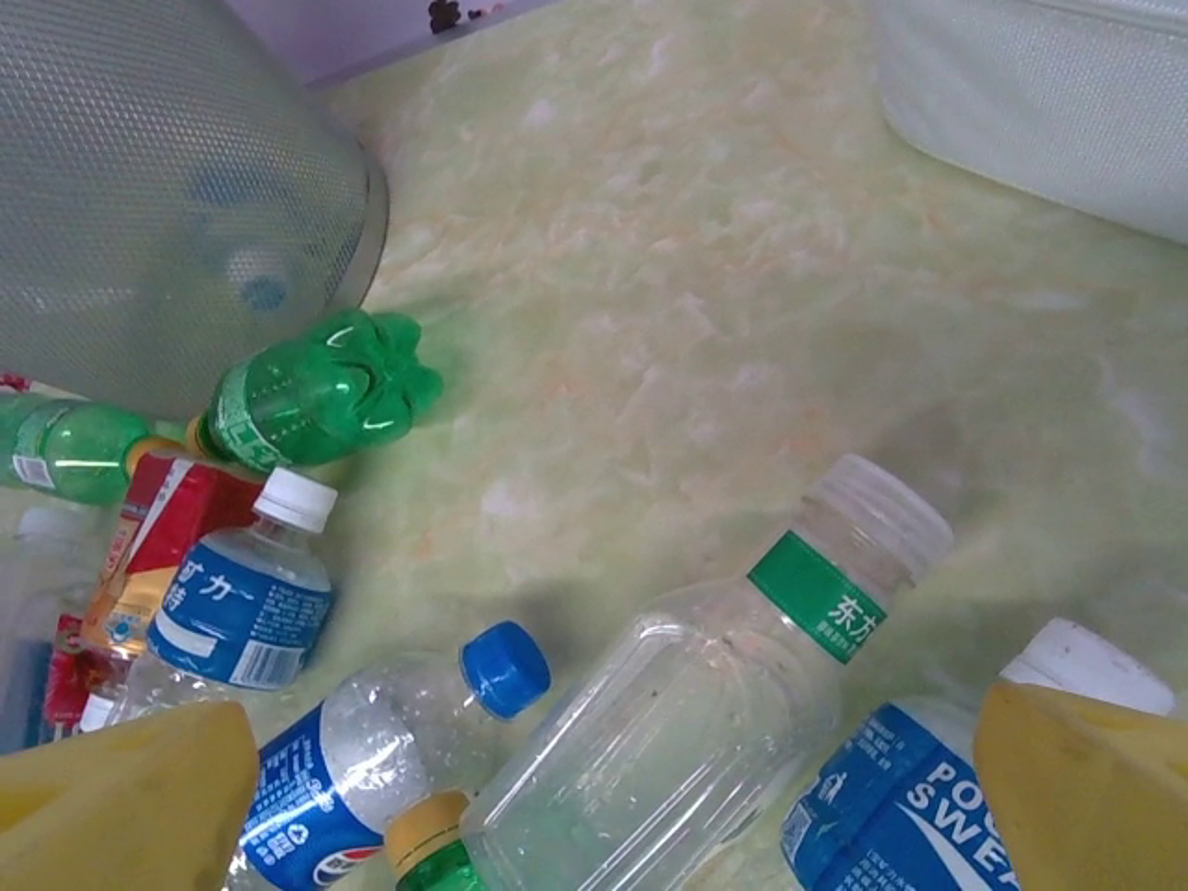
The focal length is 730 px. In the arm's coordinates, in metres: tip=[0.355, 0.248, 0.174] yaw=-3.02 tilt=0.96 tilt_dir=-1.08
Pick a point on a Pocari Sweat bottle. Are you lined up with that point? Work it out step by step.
Pocari Sweat bottle: at (893, 815)
Where the gripper would land, going straight down: (821, 754)
Error right in the image ≈ 0.019 m
Error up in the image ≈ -0.013 m
Image right, in the arm's axes = (cos(yaw), sin(yaw)) = (cos(-3.02), sin(-3.02)) = (-0.993, -0.121)
Image up, in the arm's axes = (-sin(yaw), cos(yaw)) = (0.121, -0.993)
Move = error right × image right + error up × image up = 0.019 × (-0.993, -0.121) + (-0.013) × (0.121, -0.993) = (-0.020, 0.011) m
Target = tip + move = (0.355, 0.248) + (-0.020, 0.011) = (0.335, 0.259) m
Length of the move = √((-0.020)² + 0.011²) = 0.023 m
Lined up (within 0.02 m)? 0.023 ≥ 0.02, so no
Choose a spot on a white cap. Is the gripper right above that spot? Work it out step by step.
White cap: at (299, 502)
Where the gripper would land, going straight down: (821, 754)
Error right in the image ≈ -0.203 m
Error up in the image ≈ 0.106 m
Image right, in the arm's axes = (cos(yaw), sin(yaw)) = (cos(-3.02), sin(-3.02)) = (-0.993, -0.121)
Image up, in the arm's axes = (-sin(yaw), cos(yaw)) = (0.121, -0.993)
Move = error right × image right + error up × image up = -0.203 × (-0.993, -0.121) + 0.106 × (0.121, -0.993) = (0.214, -0.081) m
Target = tip + move = (0.355, 0.248) + (0.214, -0.081) = (0.569, 0.167) m
Length of the move = √(0.214² + (-0.081)²) = 0.229 m
Lined up (within 0.02 m)? 0.229 ≥ 0.02, so no
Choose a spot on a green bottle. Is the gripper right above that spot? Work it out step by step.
Green bottle: at (336, 390)
Where the gripper would land, going straight down: (821, 754)
Error right in the image ≈ -0.175 m
Error up in the image ≈ 0.147 m
Image right, in the arm's axes = (cos(yaw), sin(yaw)) = (cos(-3.02), sin(-3.02)) = (-0.993, -0.121)
Image up, in the arm's axes = (-sin(yaw), cos(yaw)) = (0.121, -0.993)
Move = error right × image right + error up × image up = -0.175 × (-0.993, -0.121) + 0.147 × (0.121, -0.993) = (0.192, -0.125) m
Target = tip + move = (0.355, 0.248) + (0.192, -0.125) = (0.547, 0.123) m
Length of the move = √(0.192² + (-0.125)²) = 0.229 m
Lined up (within 0.02 m)? 0.229 ≥ 0.02, so no
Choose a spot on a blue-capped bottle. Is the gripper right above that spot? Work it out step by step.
Blue-capped bottle: at (405, 732)
Where the gripper would land, going straight down: (821, 754)
Error right in the image ≈ -0.135 m
Error up in the image ≈ 0.011 m
Image right, in the arm's axes = (cos(yaw), sin(yaw)) = (cos(-3.02), sin(-3.02)) = (-0.993, -0.121)
Image up, in the arm's axes = (-sin(yaw), cos(yaw)) = (0.121, -0.993)
Move = error right × image right + error up × image up = -0.135 × (-0.993, -0.121) + 0.011 × (0.121, -0.993) = (0.135, 0.005) m
Target = tip + move = (0.355, 0.248) + (0.135, 0.005) = (0.490, 0.253) m
Length of the move = √(0.135² + 0.005²) = 0.135 m
Lined up (within 0.02 m)? 0.135 ≥ 0.02, so no
